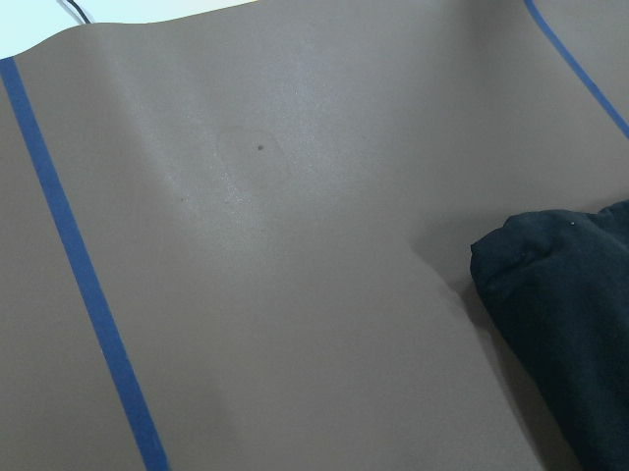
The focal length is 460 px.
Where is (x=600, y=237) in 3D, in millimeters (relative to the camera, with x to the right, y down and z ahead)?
(179, 0, 285)

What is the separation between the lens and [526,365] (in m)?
0.27

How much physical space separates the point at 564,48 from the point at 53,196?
0.40 m

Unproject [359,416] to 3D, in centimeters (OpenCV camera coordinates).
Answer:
(2.3, 9.4, 24.1)

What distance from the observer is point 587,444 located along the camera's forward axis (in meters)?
0.25

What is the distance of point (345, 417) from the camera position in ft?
0.78

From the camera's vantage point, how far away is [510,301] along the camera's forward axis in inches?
10.69

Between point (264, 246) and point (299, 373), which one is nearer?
point (299, 373)

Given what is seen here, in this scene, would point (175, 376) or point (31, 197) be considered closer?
point (175, 376)

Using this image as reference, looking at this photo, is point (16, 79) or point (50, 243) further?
point (16, 79)

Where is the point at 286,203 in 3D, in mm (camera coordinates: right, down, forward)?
(-17, -21, 280)

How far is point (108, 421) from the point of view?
8.62 inches

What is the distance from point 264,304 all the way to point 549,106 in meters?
0.27

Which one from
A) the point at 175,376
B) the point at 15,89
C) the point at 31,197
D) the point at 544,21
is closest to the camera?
the point at 175,376

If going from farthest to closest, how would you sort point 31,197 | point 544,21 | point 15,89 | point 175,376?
point 544,21 > point 15,89 > point 31,197 > point 175,376

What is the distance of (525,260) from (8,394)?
0.29m

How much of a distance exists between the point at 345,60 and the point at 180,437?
266 mm

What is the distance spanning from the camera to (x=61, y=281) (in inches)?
9.41

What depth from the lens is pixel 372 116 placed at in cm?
31.7

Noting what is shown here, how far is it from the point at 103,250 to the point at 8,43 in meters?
0.29

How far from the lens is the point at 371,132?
31.1cm

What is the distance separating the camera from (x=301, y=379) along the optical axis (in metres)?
0.24

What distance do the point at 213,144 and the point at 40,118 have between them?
0.10 m
